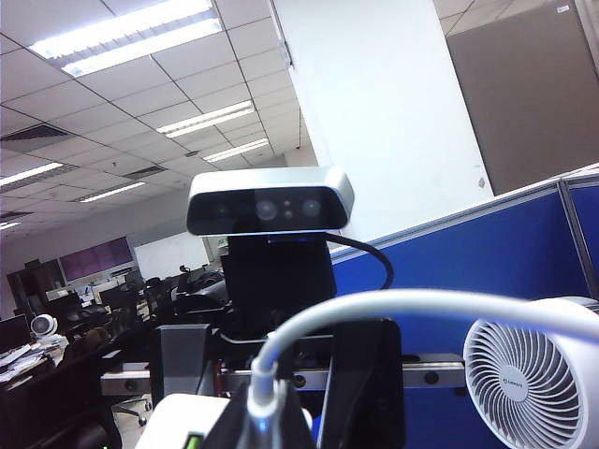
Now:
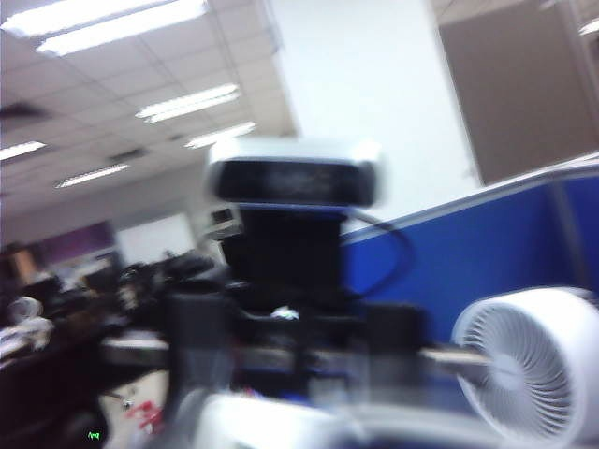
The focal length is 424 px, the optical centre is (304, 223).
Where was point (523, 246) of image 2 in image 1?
[531, 255]
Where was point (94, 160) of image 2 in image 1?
[110, 178]
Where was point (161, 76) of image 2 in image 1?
[174, 94]
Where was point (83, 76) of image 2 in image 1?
[99, 97]
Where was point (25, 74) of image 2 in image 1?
[43, 97]
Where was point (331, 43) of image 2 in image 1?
[339, 58]
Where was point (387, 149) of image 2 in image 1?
[396, 160]
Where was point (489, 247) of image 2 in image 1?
[498, 256]
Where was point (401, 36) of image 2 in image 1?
[408, 49]
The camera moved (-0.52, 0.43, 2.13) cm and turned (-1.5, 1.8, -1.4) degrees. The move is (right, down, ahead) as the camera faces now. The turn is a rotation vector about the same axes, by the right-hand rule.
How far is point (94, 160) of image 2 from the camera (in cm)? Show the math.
Match in image 1: (110, 178)
Lens distortion: small
With the camera's turn undone = (110, 178) rotated by (1.5, -1.8, 1.4) degrees = (94, 161)
Disparity in y = 161 - 160 = 1 px, too small to triangulate
Estimated depth ≈ 551.0 cm
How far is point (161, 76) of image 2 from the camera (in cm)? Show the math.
Match in image 1: (174, 94)
Lens distortion: small
With the camera's turn undone = (174, 94) rotated by (1.5, -1.8, 1.4) degrees = (162, 77)
Disparity in x = 162 - 161 = 1 px, too small to triangulate
Estimated depth ≈ 409.6 cm
